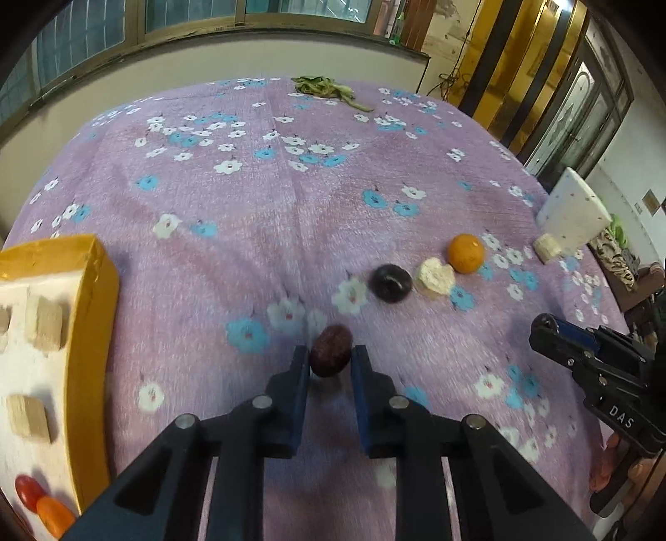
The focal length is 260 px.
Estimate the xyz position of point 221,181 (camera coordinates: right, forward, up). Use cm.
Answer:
(-9.3, 19.6, 9.1)

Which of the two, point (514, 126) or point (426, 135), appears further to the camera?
point (514, 126)

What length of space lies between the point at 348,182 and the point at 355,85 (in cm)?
38.9

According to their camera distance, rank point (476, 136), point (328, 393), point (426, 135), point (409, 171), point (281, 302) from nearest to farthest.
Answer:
point (328, 393) < point (281, 302) < point (409, 171) < point (426, 135) < point (476, 136)

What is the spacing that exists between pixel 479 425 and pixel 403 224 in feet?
0.56

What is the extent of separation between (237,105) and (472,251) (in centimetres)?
36.4

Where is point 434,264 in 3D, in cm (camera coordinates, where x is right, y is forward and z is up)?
(7.3, 16.6, 1.5)

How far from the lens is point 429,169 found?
0.26 meters

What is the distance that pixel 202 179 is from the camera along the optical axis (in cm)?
19.4

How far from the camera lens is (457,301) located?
0.17 m

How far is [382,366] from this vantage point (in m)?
0.14

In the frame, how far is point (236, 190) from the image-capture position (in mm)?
192

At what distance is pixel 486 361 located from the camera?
0.15 m

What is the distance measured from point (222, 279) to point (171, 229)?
2.50 inches

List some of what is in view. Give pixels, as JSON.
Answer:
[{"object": "ornate glass door", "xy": [583, 112]}]

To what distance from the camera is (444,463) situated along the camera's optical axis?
0.10 metres

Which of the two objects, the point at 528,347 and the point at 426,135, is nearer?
the point at 528,347

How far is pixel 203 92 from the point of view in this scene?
31.5 centimetres
